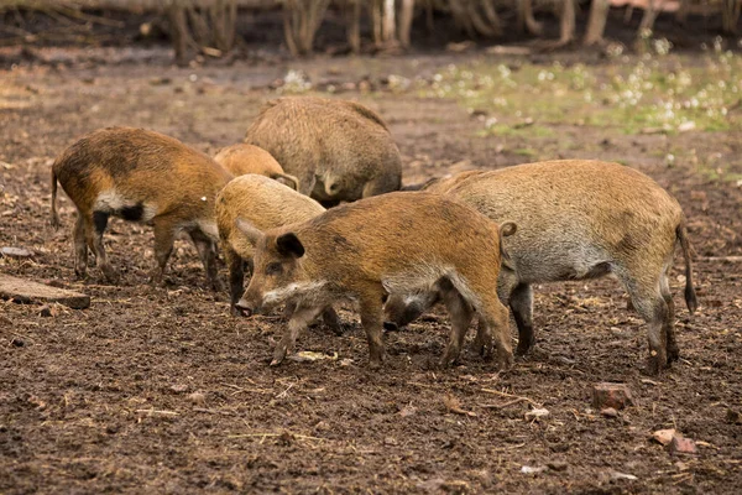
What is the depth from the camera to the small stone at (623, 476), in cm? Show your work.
Edge pixels: (612, 475), (638, 478)
Physical size across the line of sight ~ 11.4 cm
Size in pixels = sqrt((638 - 612)**2 + (478 - 475)**2) = 26 px
Focal length ~ 2390 px
Distance = focal length * physical size / size in pixels = 2390 * 11.4 / 26 = 1047.9 cm
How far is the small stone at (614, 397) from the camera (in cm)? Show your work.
Edge pixels: (592, 395), (632, 397)
Physical size across the line of sight ~ 20.5 cm
Size in pixels = sqrt((632 - 592)**2 + (397 - 395)**2) = 40 px
Distance = focal length * physical size / size in pixels = 2390 * 20.5 / 40 = 1224.9 cm
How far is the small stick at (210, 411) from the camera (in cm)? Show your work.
Edge pixels: (192, 409), (233, 413)
Physical size across the line of sight ~ 19.5 cm
Size in pixels = sqrt((233 - 192)**2 + (413 - 409)**2) = 41 px
Distance = focal length * physical size / size in pixels = 2390 * 19.5 / 41 = 1136.7 cm
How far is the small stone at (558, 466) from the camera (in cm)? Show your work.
Edge pixels: (546, 465), (568, 465)
Physical size across the line of sight ~ 9.9 cm
Size in pixels = 568 - 546 = 22 px
Distance = focal length * physical size / size in pixels = 2390 * 9.9 / 22 = 1075.5 cm
